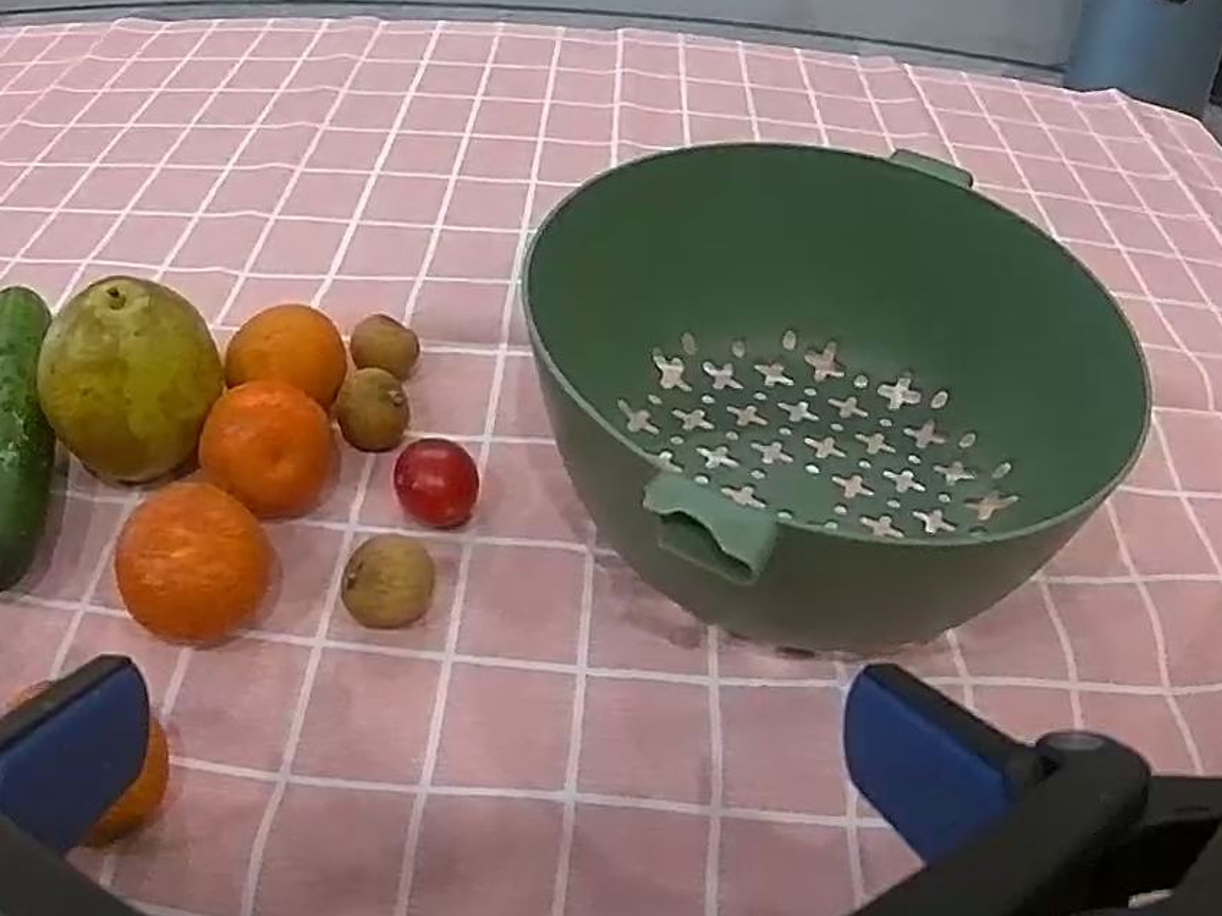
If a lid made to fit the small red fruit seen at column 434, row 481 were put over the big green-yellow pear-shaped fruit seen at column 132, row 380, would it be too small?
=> Yes.
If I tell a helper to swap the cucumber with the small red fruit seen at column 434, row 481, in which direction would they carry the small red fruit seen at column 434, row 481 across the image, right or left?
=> Left.
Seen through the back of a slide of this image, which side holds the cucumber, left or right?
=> Right.
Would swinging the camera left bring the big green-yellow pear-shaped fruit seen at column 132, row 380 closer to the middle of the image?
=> Yes.
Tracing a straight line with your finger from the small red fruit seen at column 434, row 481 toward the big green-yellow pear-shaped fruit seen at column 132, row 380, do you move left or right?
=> Left.
